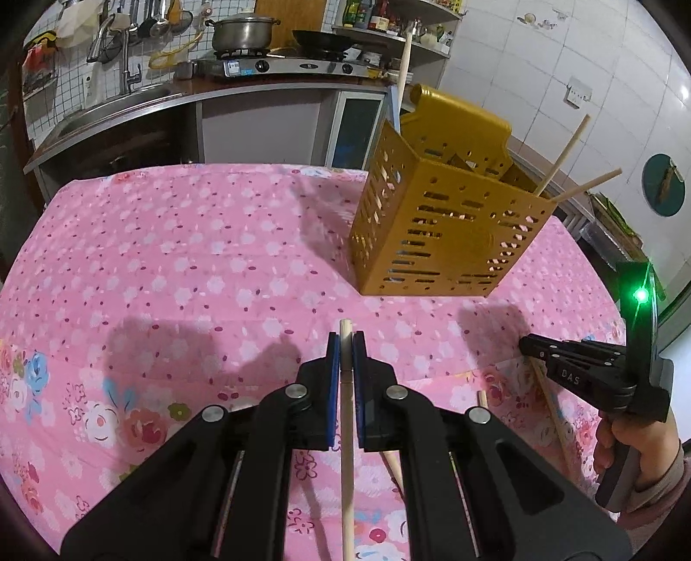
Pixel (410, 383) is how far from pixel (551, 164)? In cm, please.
Approx. 158.2 cm

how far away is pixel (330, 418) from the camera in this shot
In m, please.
Approx. 0.066 m

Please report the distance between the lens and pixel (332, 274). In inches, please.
Approx. 9.2 in

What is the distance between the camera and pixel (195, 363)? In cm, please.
Approx. 15.5 cm

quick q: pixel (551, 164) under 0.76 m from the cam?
No

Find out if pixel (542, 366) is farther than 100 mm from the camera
Yes

